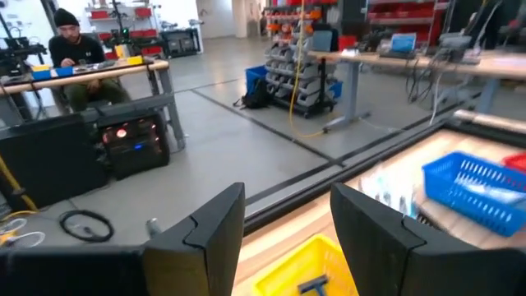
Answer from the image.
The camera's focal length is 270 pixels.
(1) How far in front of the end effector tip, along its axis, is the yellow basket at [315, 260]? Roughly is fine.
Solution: It's 17 centimeters.
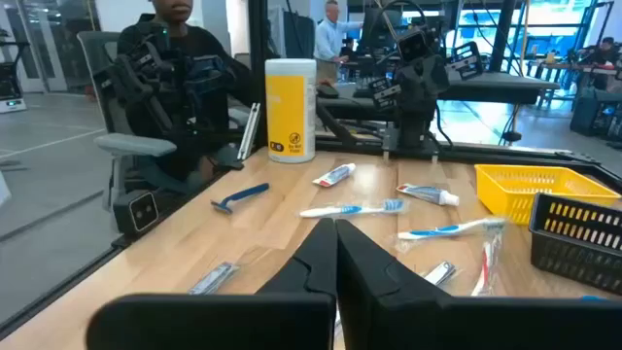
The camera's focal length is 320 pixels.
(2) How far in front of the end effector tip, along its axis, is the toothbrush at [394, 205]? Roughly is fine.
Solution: It's 36 centimeters.
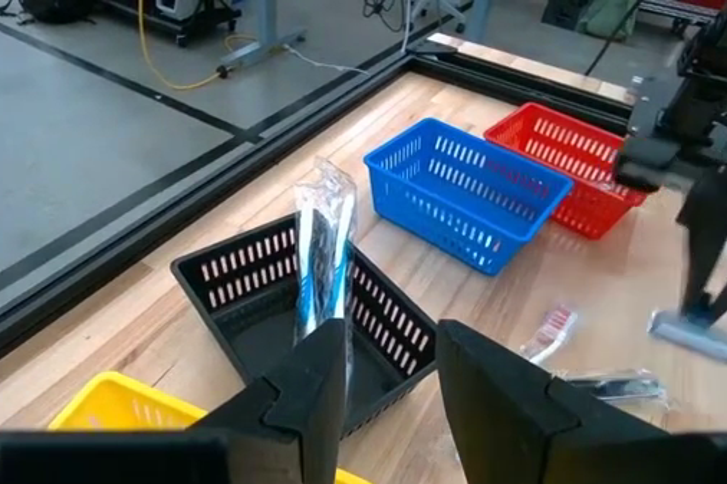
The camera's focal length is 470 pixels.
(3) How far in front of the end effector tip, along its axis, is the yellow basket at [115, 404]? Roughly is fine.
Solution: It's 10 centimeters.
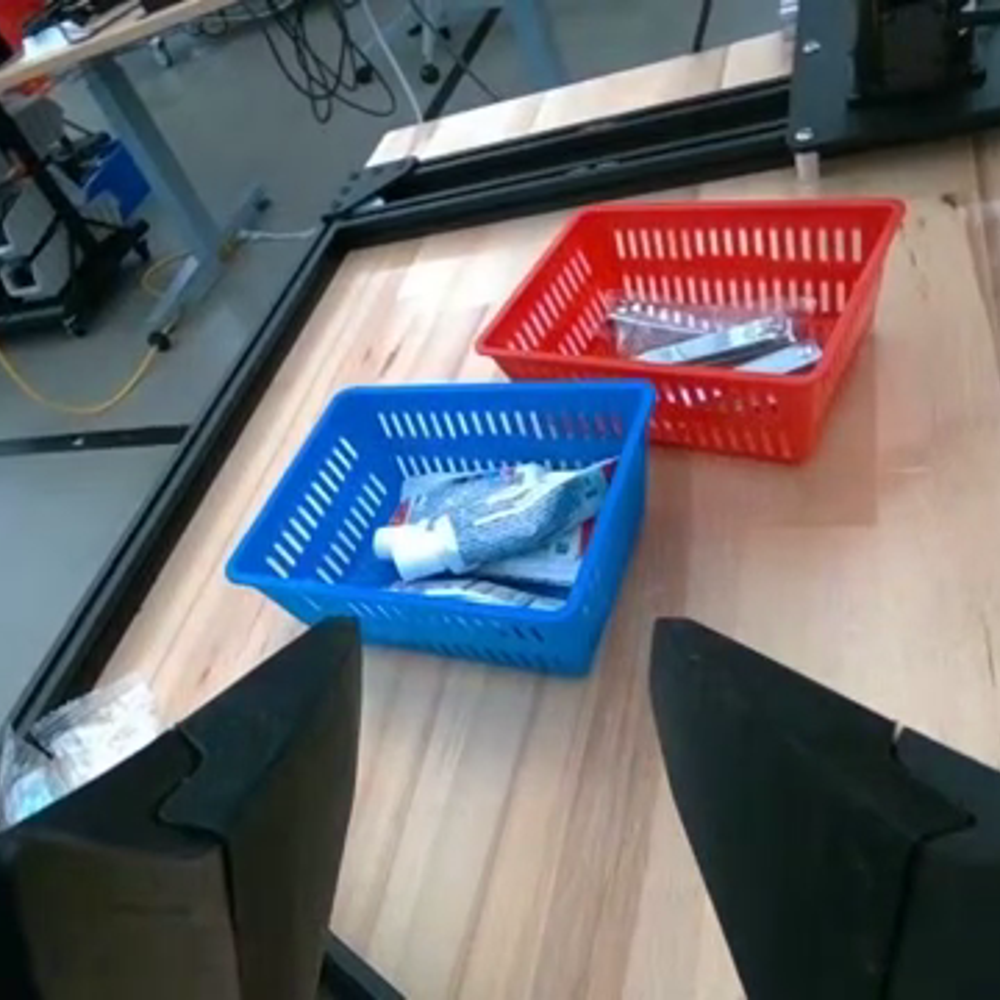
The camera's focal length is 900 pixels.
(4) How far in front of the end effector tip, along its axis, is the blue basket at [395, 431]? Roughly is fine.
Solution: It's 31 centimeters.
